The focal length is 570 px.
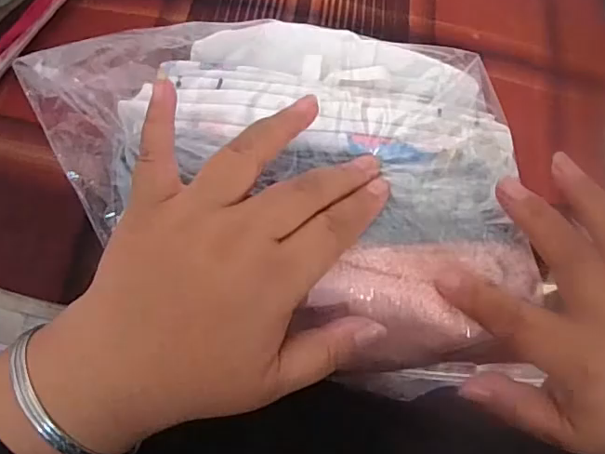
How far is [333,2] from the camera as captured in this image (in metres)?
0.656

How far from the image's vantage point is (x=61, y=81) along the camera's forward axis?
8.74 inches

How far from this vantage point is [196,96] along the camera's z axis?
0.283 m

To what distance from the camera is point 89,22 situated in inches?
23.09

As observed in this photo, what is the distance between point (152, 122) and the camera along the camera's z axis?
9.05 inches

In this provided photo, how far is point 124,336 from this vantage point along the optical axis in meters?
0.212

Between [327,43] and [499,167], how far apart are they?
0.399 feet

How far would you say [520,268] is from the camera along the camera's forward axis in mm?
260

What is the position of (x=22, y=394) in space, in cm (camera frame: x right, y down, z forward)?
(-11.7, 7.0, 21.0)

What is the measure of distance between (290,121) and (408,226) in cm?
7.5

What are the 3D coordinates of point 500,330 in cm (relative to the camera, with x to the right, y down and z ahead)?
(8.6, 4.7, 24.0)

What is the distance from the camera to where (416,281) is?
0.263 meters

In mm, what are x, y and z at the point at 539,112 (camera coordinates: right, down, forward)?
(293, -141, 656)

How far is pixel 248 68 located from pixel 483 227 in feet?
0.502

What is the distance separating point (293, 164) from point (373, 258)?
5.9 centimetres

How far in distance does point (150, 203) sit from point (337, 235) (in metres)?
0.081

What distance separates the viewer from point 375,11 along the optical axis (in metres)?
0.661

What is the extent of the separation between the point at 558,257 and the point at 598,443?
0.309 feet
